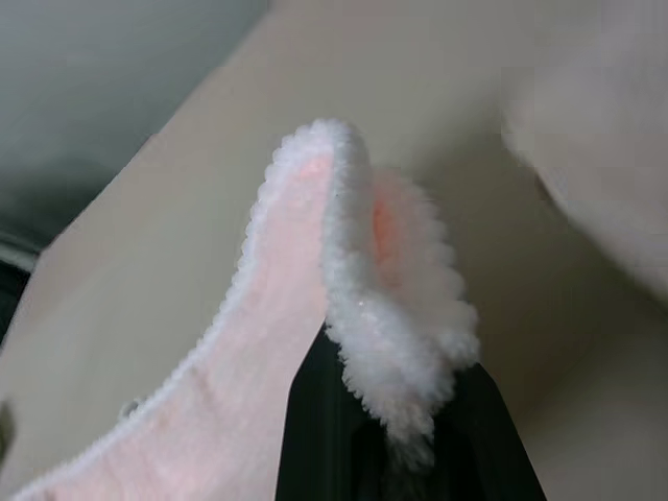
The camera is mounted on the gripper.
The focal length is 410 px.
From the lens, pixel (351, 310) is about 6.6 cm away.
The white edging at (391, 338) is at a depth of 6.3 cm.
The camera's distance to pixel (390, 327) comes out to 6.4 cm.
In the real scene, the white edging at (391, 338) and pixel (427, 372) are separated by 0.7 cm, point to point.
The estimated distance from pixel (351, 310) to pixel (349, 341) is 0.5 cm.
Pixel (422, 460) sits 5.8 cm from the camera.
